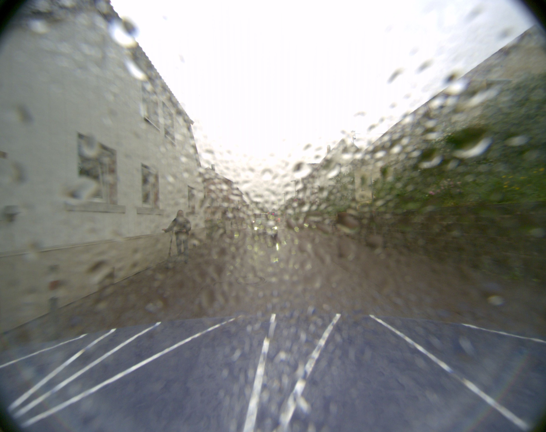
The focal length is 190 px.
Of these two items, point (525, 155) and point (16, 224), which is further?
point (525, 155)

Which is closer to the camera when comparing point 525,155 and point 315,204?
point 525,155

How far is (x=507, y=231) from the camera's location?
3783 millimetres

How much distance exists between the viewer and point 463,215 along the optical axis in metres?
4.57

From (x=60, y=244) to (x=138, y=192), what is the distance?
240cm

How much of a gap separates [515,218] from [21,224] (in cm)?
822

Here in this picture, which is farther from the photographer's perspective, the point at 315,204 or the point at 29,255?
the point at 315,204

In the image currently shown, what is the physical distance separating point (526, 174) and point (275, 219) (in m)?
36.5

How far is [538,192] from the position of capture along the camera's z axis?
3.91 metres

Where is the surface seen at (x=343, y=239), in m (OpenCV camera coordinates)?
(4.06, 1.23, 11.17)

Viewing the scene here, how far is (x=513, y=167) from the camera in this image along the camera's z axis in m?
4.88

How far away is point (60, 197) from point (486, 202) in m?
8.72

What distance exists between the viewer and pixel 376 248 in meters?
7.42

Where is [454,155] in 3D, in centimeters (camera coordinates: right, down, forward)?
(623, -216, 662)

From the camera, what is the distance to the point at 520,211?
3.61 metres

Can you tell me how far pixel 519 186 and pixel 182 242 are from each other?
27.9 ft

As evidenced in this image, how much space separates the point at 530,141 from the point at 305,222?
17.6 m

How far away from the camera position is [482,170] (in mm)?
6647

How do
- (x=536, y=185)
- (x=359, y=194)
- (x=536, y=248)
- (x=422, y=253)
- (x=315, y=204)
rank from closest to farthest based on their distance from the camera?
(x=536, y=248), (x=536, y=185), (x=422, y=253), (x=359, y=194), (x=315, y=204)

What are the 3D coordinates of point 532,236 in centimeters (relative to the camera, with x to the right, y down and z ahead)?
(454, 33, 337)

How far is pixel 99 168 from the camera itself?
4.36 meters

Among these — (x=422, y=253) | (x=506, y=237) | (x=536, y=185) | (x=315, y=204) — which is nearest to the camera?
(x=506, y=237)

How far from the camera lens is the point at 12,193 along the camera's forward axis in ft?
8.61
